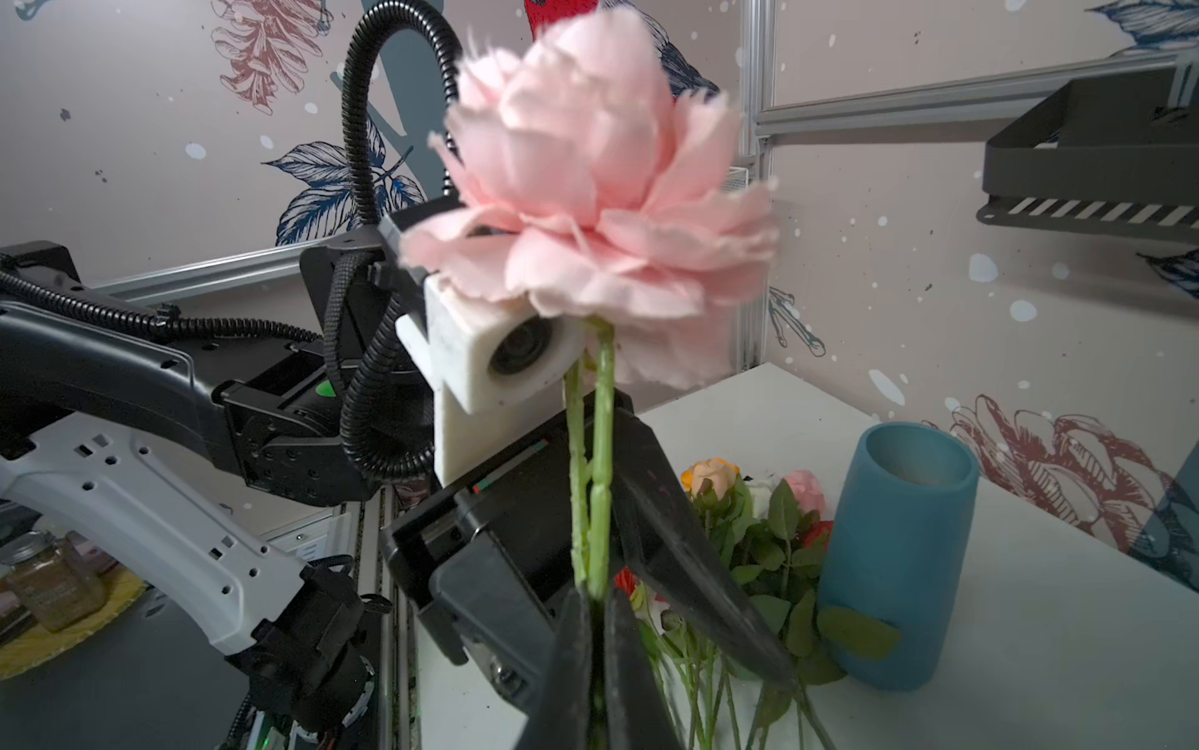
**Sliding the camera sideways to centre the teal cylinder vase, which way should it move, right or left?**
right

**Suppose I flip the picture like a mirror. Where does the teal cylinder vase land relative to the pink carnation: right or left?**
left

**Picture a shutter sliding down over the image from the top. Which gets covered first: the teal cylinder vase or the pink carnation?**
the pink carnation

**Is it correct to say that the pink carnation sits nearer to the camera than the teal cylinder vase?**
yes

